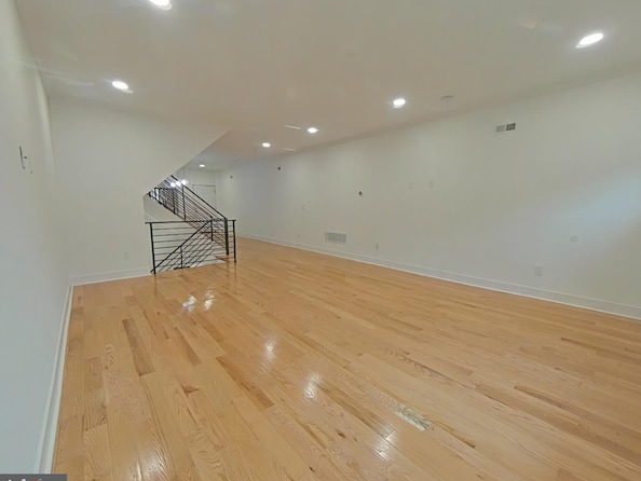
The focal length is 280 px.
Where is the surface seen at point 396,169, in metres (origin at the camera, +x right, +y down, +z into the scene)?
(1.43, -1.32, 5.25)

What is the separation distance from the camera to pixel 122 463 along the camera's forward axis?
138 centimetres

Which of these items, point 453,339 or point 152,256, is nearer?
point 453,339

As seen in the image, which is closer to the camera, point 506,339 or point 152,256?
point 506,339

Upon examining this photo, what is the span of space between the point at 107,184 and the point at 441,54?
4.87 metres

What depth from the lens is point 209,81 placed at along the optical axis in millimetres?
3298

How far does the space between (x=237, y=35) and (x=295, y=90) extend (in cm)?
116

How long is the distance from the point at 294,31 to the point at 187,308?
302 cm

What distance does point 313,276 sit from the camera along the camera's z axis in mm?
4856

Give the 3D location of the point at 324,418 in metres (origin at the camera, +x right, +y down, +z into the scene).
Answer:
(0.02, 1.04, 1.64)

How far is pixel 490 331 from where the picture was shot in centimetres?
272

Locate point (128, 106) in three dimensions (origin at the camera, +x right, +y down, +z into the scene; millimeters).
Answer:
(-2785, -1958, 4213)

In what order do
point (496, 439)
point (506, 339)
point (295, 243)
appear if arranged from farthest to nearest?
point (295, 243)
point (506, 339)
point (496, 439)

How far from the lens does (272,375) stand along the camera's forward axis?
2066mm

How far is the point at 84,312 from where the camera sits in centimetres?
328

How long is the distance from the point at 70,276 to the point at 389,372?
15.4 feet

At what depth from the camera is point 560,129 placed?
334 centimetres

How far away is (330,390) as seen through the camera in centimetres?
189

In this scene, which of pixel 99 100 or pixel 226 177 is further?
pixel 226 177

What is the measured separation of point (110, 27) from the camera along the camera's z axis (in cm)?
236

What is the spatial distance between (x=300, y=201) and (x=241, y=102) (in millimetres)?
3810

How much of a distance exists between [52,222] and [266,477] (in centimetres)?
323

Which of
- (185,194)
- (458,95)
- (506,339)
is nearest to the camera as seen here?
(506,339)
